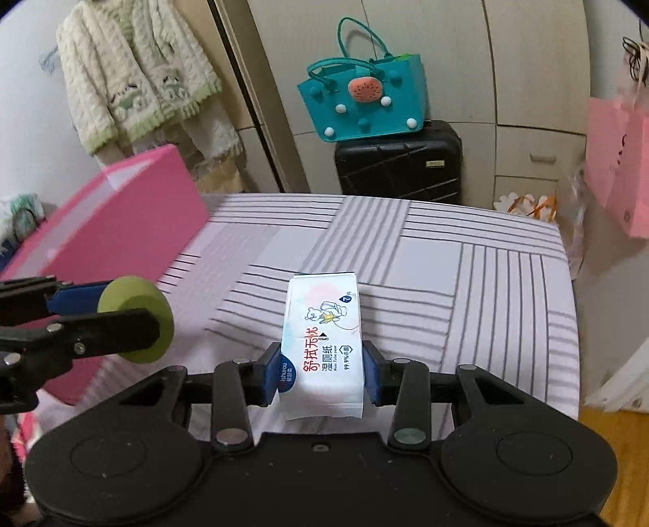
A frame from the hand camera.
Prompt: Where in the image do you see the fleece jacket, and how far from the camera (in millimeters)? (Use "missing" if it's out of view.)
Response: 138,81, 698 millimetres

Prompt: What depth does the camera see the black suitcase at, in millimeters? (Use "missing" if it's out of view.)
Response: 731 millimetres

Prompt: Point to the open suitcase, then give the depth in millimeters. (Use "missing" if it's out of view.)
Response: missing

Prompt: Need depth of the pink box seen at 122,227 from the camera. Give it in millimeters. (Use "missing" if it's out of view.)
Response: 250 millimetres

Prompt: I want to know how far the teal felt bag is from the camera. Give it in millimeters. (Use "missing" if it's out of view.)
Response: 653 millimetres

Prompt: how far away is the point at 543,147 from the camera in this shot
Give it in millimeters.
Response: 716 millimetres

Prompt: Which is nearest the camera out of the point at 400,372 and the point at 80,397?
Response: The point at 400,372

